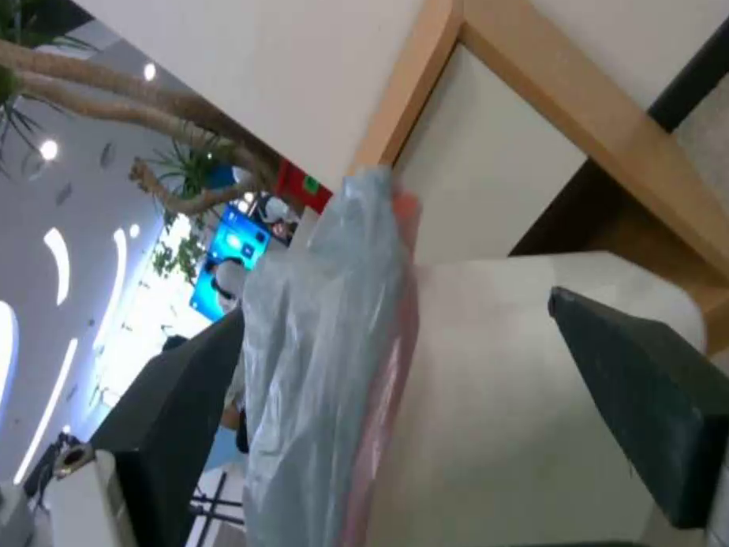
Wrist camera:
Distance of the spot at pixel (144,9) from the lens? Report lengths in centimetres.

Estimated at 69.6cm.

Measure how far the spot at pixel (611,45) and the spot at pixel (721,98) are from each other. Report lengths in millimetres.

That's roughly 179mm.

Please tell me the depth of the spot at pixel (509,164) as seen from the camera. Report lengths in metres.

Roughly 0.377m.

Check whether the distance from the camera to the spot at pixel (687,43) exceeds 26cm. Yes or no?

Yes

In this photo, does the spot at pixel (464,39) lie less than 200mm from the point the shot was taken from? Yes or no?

No

